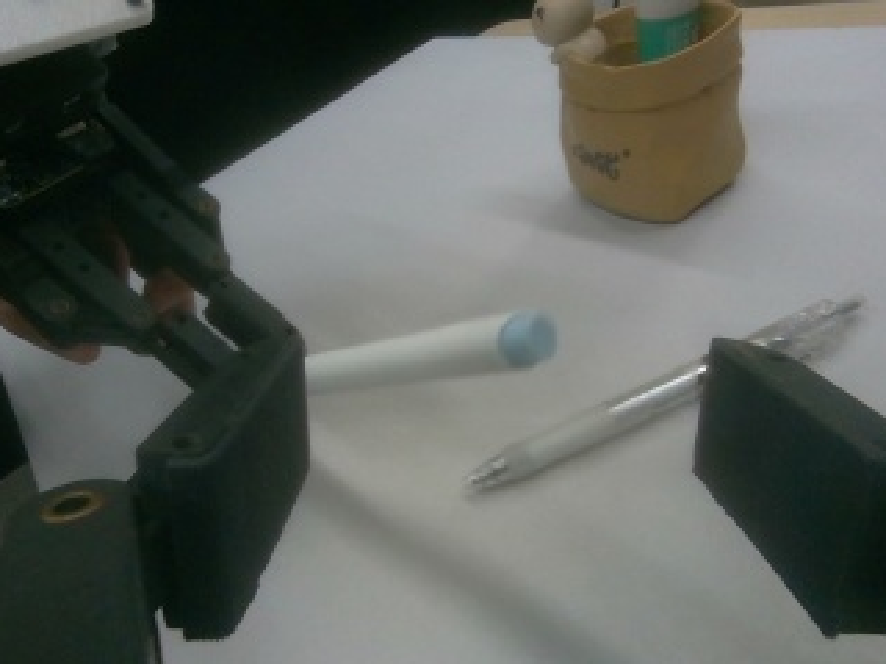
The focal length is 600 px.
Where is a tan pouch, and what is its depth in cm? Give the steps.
Location: (654, 145)
Edge pixels: (564, 113), (738, 109)
Size in pixels = √((738 - 564)² + (113 - 109)²) = 174 px
Actual size ≈ 7.5 cm
Depth = focal length × actual size / size in pixels = 600 × 7.5 / 174 = 25.9 cm
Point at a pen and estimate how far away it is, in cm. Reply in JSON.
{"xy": [801, 333], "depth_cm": 20.3}
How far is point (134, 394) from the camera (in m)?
0.318
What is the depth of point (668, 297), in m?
0.247
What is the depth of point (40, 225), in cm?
18.9
